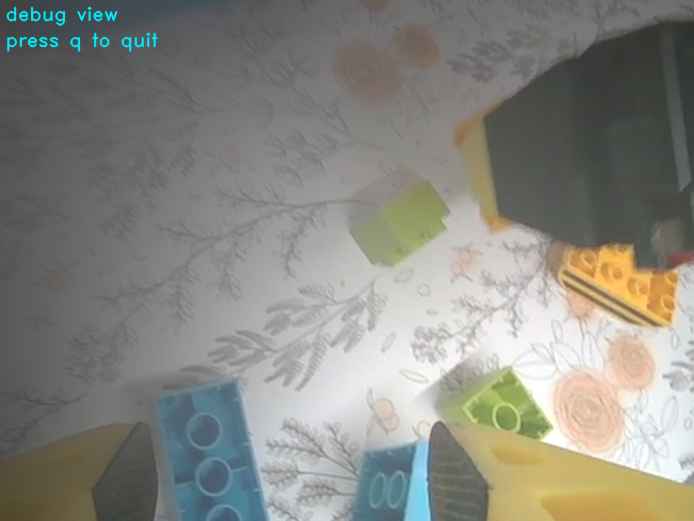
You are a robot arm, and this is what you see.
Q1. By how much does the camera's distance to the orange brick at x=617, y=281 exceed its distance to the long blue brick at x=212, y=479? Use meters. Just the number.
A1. 0.101

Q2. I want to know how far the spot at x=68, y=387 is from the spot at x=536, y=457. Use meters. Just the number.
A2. 0.206

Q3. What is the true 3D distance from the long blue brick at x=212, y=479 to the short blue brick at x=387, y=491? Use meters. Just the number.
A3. 0.064

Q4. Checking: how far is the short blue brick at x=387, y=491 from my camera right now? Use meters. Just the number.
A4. 0.248

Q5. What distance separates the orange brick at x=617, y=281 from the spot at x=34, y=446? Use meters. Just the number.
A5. 0.273

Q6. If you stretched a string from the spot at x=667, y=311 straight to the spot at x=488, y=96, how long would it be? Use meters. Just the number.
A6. 0.146

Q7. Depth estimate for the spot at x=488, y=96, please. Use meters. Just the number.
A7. 0.378

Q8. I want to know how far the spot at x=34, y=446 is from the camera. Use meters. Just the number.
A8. 0.231

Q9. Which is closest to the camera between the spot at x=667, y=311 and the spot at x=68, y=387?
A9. spot at x=68, y=387

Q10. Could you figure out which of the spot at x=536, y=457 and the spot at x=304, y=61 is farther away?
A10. spot at x=304, y=61

